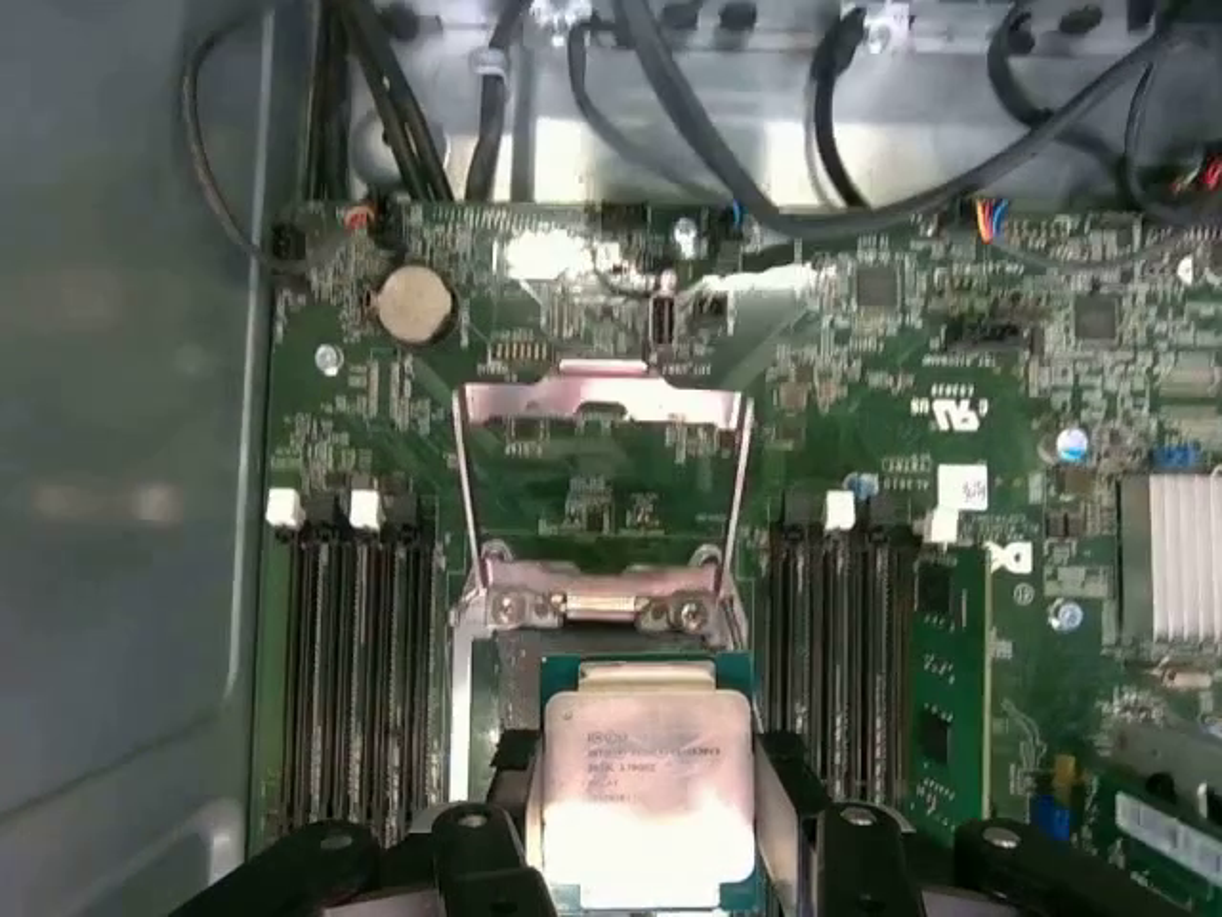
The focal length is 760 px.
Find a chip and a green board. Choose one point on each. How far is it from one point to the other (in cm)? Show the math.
Chip: at (1096, 310), depth ~ 19.9 cm
Green board: at (913, 367), depth ~ 20.0 cm
Gap across the image ~ 5.1 cm
Depth gap = 20.0 - 19.9 = 0.1 cm
Straight-line distance = sqrt(gap across the image**2 + depth gap**2) = sqrt(5.1**2 + 0.1**2) = 5.1 cm
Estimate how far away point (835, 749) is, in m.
0.191
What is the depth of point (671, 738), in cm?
15.6
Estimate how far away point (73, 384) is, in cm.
13.3
